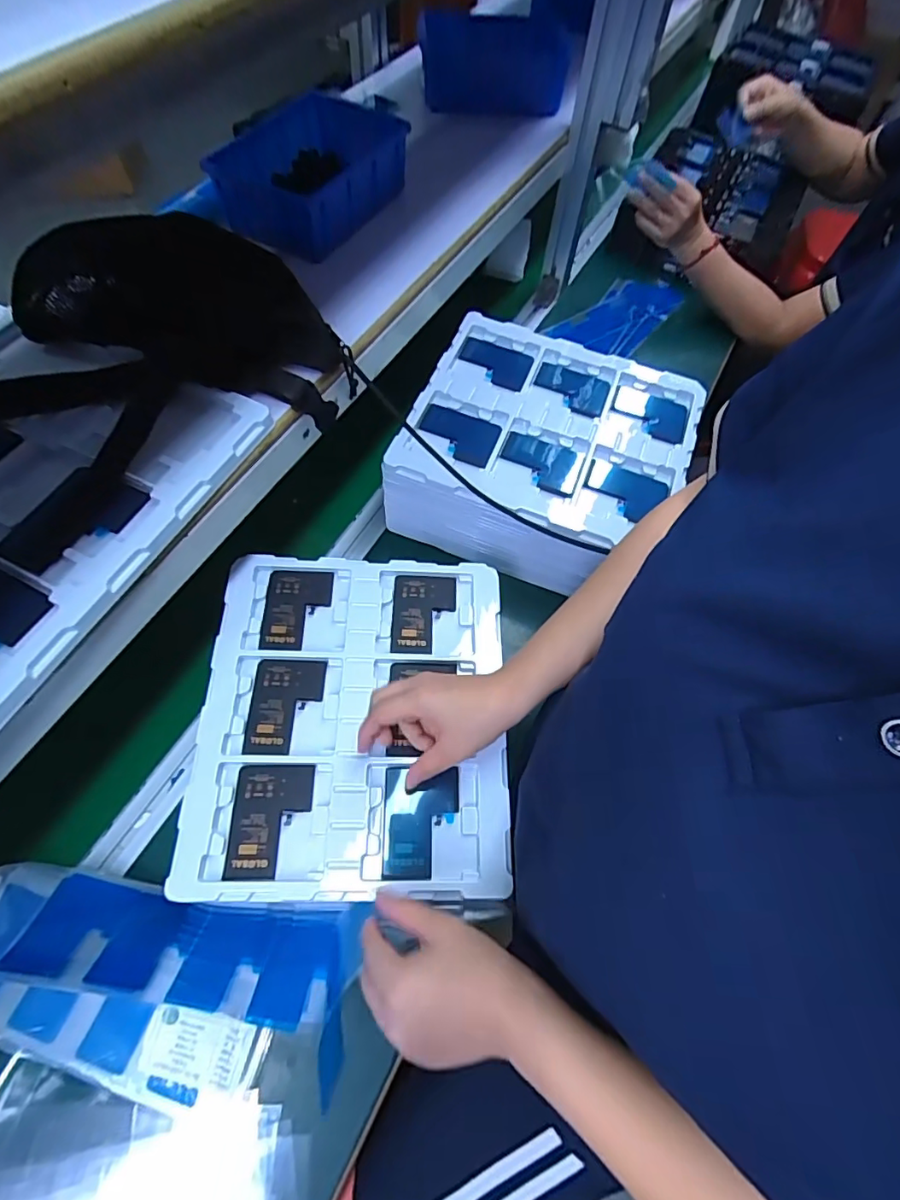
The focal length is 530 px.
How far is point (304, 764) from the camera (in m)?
0.495
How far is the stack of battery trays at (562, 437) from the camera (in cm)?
66.7
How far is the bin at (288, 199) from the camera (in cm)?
59.6
